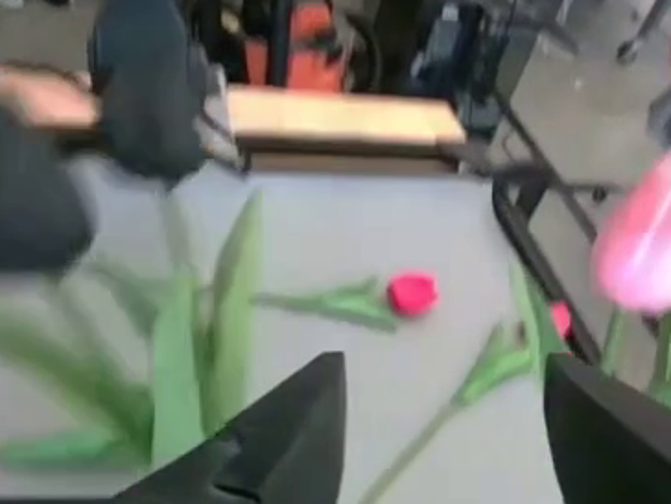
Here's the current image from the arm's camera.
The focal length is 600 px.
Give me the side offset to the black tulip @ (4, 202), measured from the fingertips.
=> 7.8 in to the left
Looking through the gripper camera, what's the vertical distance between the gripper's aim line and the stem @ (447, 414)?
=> 8.6 in down
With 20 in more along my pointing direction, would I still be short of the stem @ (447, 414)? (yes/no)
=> no
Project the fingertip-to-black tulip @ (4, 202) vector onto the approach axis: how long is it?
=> 7.1 in
